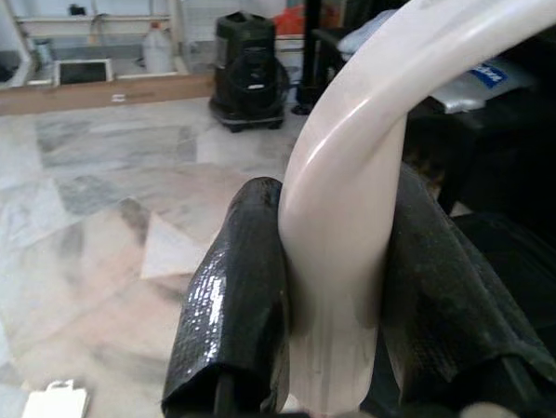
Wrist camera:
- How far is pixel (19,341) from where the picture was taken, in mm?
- About 801mm
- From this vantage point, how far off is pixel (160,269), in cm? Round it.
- About 95cm
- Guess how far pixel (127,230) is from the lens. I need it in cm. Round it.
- About 105cm
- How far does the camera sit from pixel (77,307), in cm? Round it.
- About 86cm
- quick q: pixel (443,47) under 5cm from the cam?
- No
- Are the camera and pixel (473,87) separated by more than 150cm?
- No
